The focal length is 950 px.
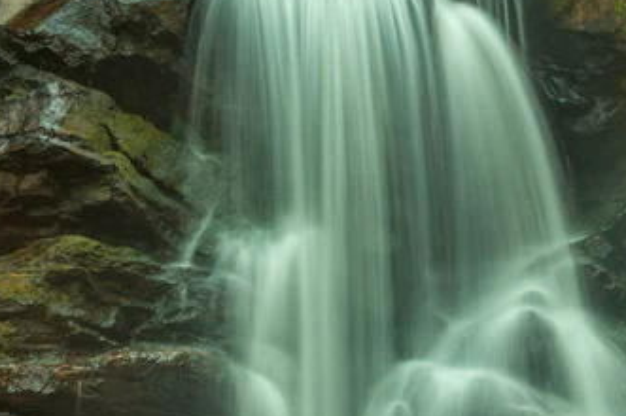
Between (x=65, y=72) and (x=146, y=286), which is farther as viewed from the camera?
(x=65, y=72)

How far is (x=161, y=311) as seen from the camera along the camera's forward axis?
6.26m

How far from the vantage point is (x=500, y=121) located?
792 cm

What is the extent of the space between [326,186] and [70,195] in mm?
1943

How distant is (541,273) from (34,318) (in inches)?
154

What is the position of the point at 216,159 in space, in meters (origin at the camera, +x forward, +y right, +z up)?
(7.37, -0.75, 0.37)

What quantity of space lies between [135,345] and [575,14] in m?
4.54

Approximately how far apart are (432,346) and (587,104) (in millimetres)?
2619

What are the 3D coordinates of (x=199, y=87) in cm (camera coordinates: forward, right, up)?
(751, -89, 94)

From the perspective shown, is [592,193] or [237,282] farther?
[592,193]

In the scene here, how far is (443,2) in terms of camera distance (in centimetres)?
814

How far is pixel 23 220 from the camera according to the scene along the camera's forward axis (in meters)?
6.66

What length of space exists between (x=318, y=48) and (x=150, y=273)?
97.8 inches

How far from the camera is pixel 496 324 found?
7.05 m

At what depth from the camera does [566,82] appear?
8.10 metres

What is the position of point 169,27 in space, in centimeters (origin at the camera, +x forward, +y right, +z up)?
(743, -112, 140)

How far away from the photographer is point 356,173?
24.5 feet

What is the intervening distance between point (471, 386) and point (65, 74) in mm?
3880

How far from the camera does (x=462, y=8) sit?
817 centimetres

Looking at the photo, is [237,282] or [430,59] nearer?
[237,282]

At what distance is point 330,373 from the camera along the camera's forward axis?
656 cm
